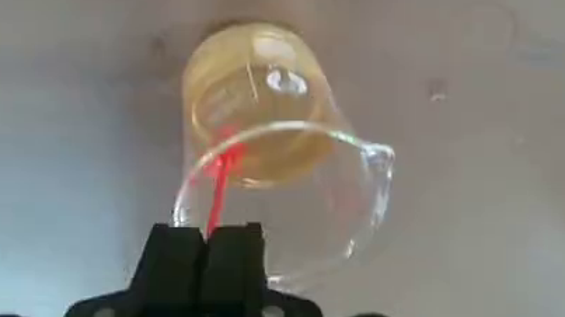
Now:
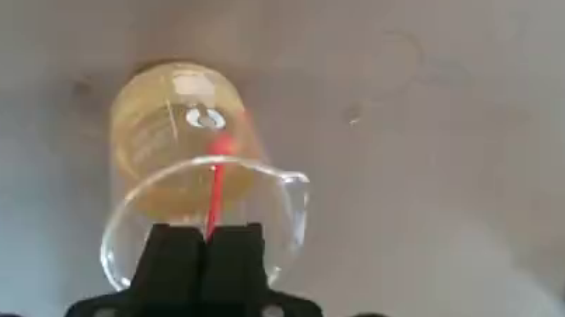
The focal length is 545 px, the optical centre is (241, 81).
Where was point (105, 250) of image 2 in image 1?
[178, 213]
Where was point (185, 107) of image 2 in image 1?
[266, 69]
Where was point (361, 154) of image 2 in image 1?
[439, 134]
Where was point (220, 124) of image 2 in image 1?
[302, 89]
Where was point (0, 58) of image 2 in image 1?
[78, 10]
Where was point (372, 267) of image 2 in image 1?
[439, 252]
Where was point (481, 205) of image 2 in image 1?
out of view
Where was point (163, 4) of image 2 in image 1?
out of view
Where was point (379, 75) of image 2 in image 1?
[468, 50]
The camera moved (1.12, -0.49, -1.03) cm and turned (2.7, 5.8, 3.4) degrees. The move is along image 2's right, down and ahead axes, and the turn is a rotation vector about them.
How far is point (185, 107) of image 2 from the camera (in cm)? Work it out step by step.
Match in image 1: (266, 69)
Lens distortion: small
Without the rotation = (266, 69) rotated by (-2.7, -5.8, -3.4) degrees = (211, 95)
Parallax in x = 211 - 185 = 26 px
Pixels from centre = 211 - 241 = -30 px
Depth = (focal length * move right - pixels from centre * move ahead) / parallax = (545 * 1.12 - (-30) * (-1.03)) / 26 = (610.4 - 30.9) / 26 = 579.5 / 26 = 22.3 cm
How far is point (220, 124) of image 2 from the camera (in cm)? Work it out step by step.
Match in image 1: (302, 89)
Lens distortion: small
Without the rotation = (302, 89) rotated by (-2.7, -5.8, -3.4) degrees = (248, 113)
Parallax in x = 248 - 220 = 28 px
Pixels from centre = 248 - 241 = 7 px
Depth = (focal length * move right - pixels from centre * move ahead) / parallax = (545 * 1.12 - 7 * (-1.03)) / 28 = (610.4 - (-7.21)) / 28 = 617.61 / 28 = 22.1 cm
